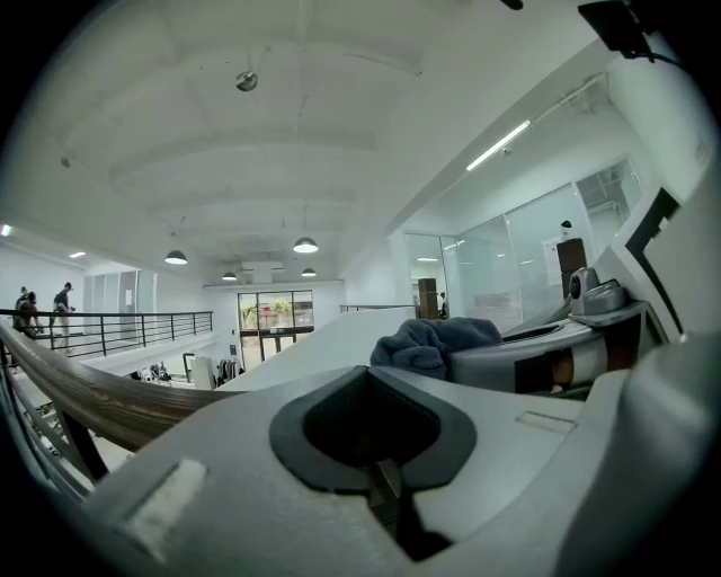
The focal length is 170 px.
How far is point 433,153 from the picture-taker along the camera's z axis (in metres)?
1.28

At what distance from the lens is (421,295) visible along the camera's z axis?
1796 mm

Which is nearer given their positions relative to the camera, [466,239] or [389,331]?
[389,331]

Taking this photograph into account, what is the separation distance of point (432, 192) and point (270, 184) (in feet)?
10.30

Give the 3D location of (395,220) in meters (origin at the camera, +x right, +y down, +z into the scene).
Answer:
(0.450, -0.862, 2.210)

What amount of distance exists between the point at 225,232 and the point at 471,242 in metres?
6.24

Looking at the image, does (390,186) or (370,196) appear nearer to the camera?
(390,186)

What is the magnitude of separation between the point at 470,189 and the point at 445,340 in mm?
3945

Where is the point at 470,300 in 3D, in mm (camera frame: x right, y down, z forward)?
(2242, 348, 3204)

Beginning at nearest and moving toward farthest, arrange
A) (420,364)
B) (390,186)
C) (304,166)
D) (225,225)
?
(420,364), (390,186), (304,166), (225,225)

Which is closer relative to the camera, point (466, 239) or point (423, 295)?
point (423, 295)

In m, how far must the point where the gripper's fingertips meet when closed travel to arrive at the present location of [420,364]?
0.03

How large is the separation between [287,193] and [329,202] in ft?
3.16

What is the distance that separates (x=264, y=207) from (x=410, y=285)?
146.96 inches

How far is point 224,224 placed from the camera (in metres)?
3.79

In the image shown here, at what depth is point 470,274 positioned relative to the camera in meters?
3.19

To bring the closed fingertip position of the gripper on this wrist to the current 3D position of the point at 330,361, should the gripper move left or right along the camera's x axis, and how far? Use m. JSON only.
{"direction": "left", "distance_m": 0.309}

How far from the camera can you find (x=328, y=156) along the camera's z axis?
2.56 metres

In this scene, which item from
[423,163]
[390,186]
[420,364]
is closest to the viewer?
[420,364]

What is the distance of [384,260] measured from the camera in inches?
127.28

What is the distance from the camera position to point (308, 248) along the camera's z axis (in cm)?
337.4

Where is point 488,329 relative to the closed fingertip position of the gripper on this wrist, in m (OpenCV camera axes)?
(0.093, -0.017, 0.006)

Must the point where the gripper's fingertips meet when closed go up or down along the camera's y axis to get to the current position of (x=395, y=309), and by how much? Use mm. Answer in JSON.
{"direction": "down", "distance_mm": 217}

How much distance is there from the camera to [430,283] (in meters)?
1.76

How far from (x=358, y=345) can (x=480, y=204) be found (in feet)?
10.83

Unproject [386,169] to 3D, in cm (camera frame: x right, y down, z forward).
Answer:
(35.3, -167.4, 221.0)

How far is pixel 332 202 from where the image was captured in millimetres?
3727
